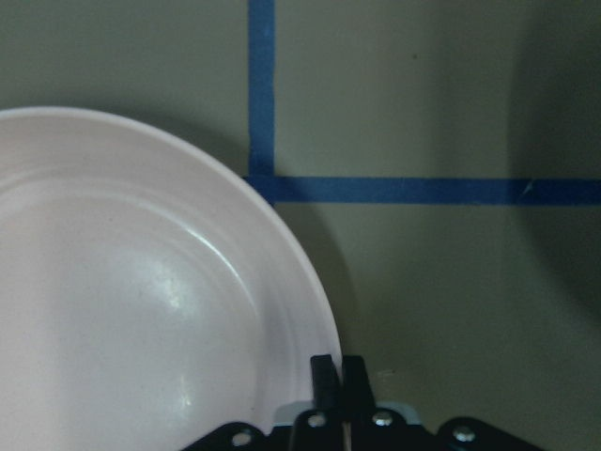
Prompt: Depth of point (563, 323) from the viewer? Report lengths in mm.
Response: 169 millimeters

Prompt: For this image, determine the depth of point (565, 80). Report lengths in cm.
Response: 15.8 centimeters

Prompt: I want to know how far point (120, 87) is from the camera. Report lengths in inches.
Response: 6.5 inches

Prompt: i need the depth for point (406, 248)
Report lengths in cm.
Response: 16.8 centimeters

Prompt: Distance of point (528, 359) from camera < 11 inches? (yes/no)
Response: yes

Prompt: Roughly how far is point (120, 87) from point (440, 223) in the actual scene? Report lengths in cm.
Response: 13.2 centimeters

